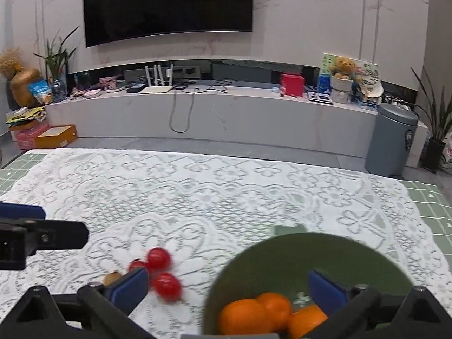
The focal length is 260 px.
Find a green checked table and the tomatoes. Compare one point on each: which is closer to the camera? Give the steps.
Green checked table: at (451, 231), depth ~ 36.2 cm
Tomatoes: at (159, 258), depth ~ 29.6 cm
Depths: 29.6 < 36.2
Closer to the camera: tomatoes
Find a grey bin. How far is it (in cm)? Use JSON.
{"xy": [391, 140], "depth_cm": 116.8}
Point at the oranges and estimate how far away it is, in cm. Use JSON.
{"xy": [258, 314], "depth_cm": 19.9}
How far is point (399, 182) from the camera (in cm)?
48.9
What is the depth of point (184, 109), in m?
1.509
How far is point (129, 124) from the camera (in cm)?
161.9
